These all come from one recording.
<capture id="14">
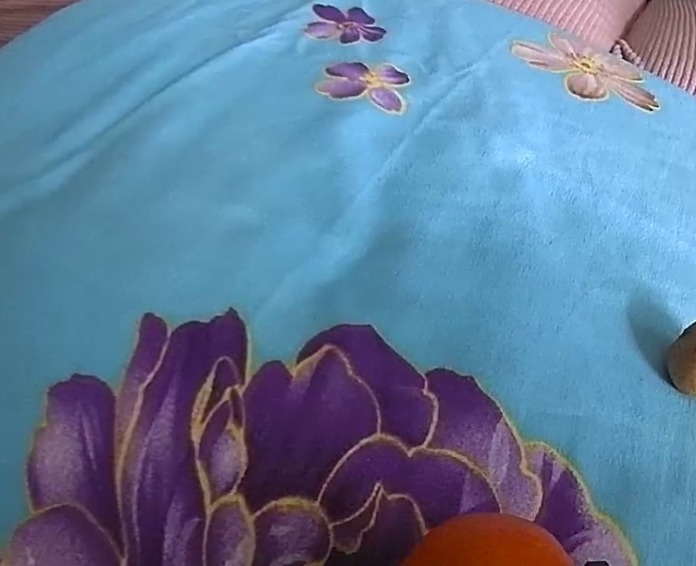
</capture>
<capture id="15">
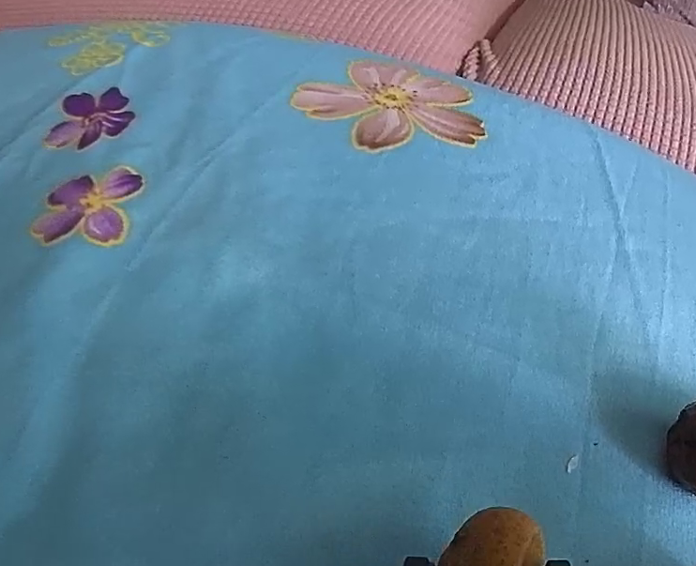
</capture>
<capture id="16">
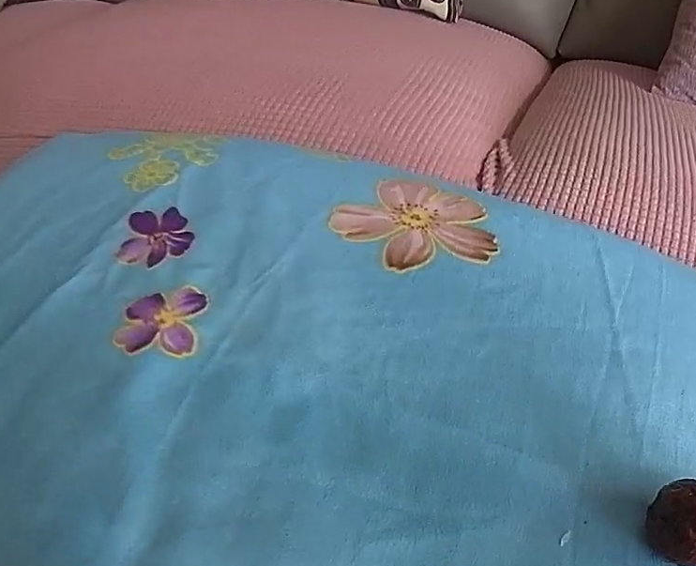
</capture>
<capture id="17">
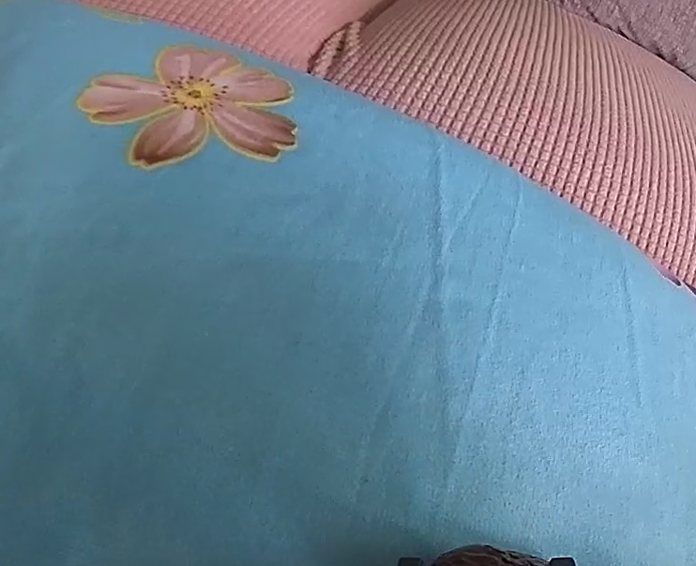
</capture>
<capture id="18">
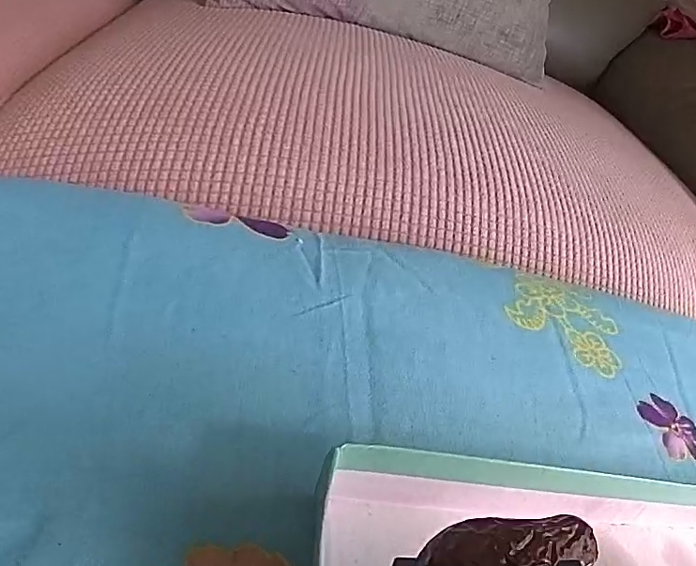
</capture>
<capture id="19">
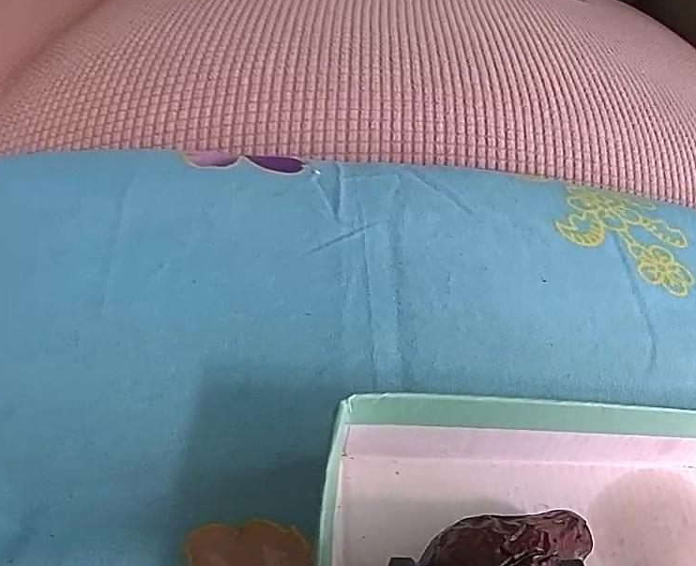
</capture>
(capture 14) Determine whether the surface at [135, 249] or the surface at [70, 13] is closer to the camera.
surface at [135, 249]

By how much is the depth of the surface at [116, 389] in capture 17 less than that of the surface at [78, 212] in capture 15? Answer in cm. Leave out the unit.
5.8

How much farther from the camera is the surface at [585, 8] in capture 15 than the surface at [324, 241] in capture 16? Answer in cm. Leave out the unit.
21.3

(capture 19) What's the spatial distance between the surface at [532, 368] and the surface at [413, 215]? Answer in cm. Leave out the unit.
9.0

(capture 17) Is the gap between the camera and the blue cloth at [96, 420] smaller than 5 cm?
No

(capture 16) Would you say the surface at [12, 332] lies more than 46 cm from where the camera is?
No

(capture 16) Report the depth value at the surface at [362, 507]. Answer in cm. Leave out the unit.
18.3

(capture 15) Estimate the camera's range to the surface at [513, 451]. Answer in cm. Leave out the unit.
14.9

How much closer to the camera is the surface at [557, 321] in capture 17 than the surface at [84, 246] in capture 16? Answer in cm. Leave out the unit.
8.1

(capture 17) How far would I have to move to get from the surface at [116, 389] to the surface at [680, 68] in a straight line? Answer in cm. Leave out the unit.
63.1

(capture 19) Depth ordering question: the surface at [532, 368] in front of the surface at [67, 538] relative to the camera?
No

